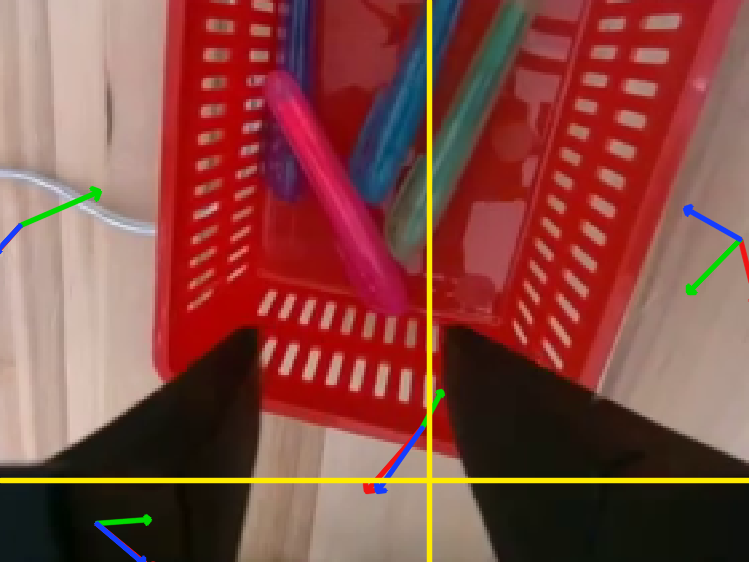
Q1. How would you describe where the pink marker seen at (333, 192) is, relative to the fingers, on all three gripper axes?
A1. Left by 0.1 inches, then up by 0.5 inches, then forward by 3.0 inches.

